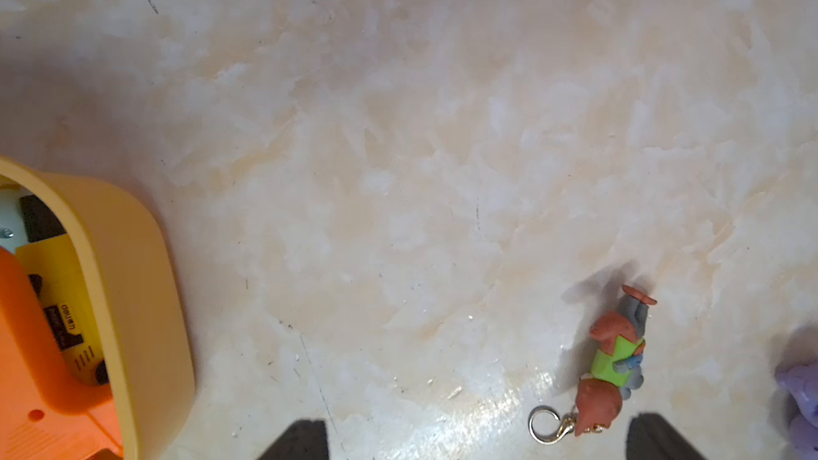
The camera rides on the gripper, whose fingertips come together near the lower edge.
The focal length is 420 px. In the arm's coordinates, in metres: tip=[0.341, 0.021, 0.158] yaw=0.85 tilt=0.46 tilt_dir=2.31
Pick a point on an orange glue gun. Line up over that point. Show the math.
Orange glue gun: at (2, 363)
Going straight down, the gripper lands at: (459, 303)
Offset right in the picture: about -0.190 m
Offset up in the picture: about -0.008 m
Picture right, in the arm's axes = (cos(yaw), sin(yaw)) = (cos(0.85), sin(0.85)) = (0.660, 0.751)
Picture up, in the arm's axes = (-sin(yaw), cos(yaw)) = (-0.751, 0.660)
Move = offset right * picture right + offset up * picture up = -0.190 * (0.660, 0.751) + (-0.008) * (-0.751, 0.660) = (-0.119, -0.148) m
Goal = tip + move = (0.341, 0.021) + (-0.119, -0.148) = (0.222, -0.127) m
Distance to move = sqrt((-0.119)^2 + (-0.148)^2) = 0.190 m
Already lined up (within 0.02 m)? 0.190 >= 0.02, so no
